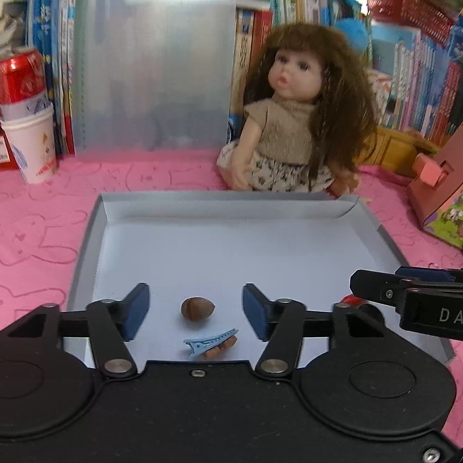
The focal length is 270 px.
### Seen from the camera, in which direction would pushing the binder clip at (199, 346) sideways first bring it nearer to the doll: right or left?
right

### Seen from the camera, does reaching the small brown oval nut at (196, 309) from its right put the hand between the doll and the small brown oval nut at (196, 309)?
yes

### In a depth map coloured red for near and blue for far, would the doll be bluer than the small brown oval nut at (196, 309)?
yes

